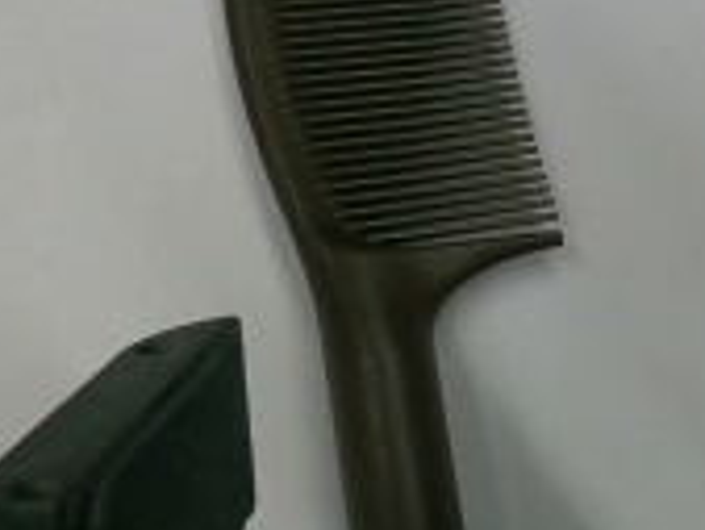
[request] Where in the image do you see a comb, and how far from the camera (in millimetres)? Format: JSON
[reply] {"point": [394, 81], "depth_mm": 174}
[request] Need the farther of the spot at pixel (118, 502) and the spot at pixel (682, 106) from the camera. Format: JSON
[reply] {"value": "spot at pixel (682, 106)"}
